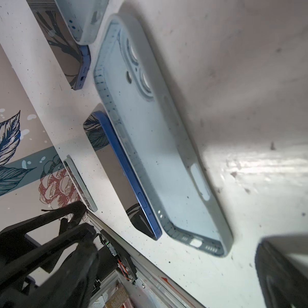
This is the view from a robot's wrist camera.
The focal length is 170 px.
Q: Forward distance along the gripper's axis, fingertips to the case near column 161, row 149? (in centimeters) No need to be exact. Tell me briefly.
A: Around 5 cm to go.
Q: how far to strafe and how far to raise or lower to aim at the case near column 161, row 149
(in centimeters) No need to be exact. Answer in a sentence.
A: Move the gripper 1 cm left and 3 cm up.
